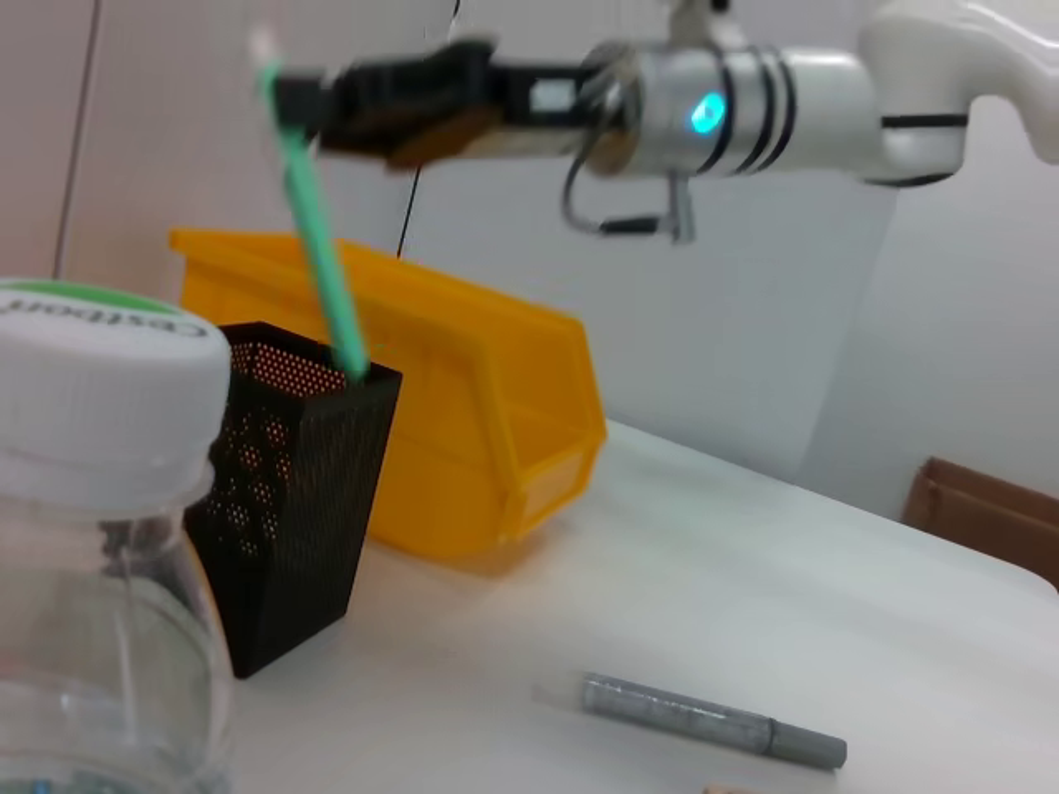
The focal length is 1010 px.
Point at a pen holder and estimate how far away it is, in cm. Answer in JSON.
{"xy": [277, 530], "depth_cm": 34.9}
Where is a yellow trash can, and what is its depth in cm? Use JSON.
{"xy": [498, 437], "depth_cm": 45.8}
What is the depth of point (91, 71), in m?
0.525
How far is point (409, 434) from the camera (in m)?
0.479
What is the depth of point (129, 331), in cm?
11.3
